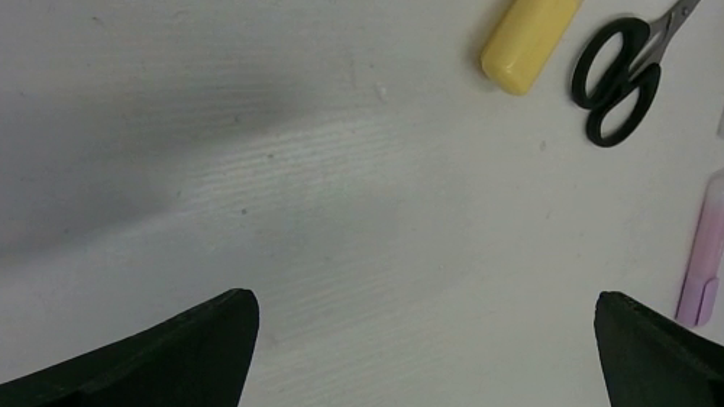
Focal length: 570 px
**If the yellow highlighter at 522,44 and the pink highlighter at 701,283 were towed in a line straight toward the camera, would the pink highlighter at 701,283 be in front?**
no

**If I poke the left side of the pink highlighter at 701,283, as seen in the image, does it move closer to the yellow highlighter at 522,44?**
no

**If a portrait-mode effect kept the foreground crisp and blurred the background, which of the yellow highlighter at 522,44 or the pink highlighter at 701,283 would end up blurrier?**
the pink highlighter

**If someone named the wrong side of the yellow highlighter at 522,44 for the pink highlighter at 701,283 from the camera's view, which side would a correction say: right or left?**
right

